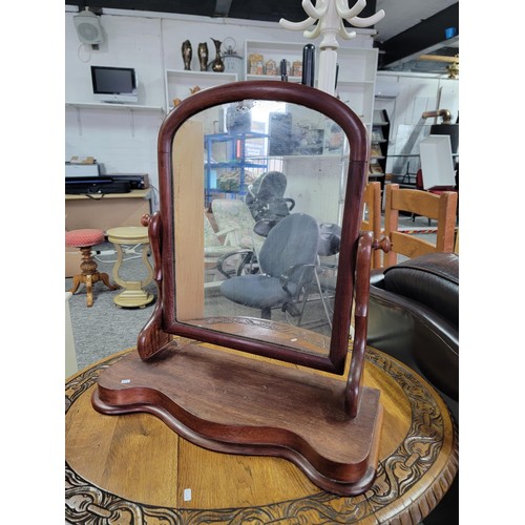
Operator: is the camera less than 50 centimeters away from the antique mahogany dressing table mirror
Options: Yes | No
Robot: No
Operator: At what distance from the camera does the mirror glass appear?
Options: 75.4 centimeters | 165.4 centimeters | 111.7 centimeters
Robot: 111.7 centimeters
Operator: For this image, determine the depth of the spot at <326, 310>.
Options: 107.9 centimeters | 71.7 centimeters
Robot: 107.9 centimeters
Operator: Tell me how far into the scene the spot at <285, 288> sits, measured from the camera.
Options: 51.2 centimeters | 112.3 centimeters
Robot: 112.3 centimeters
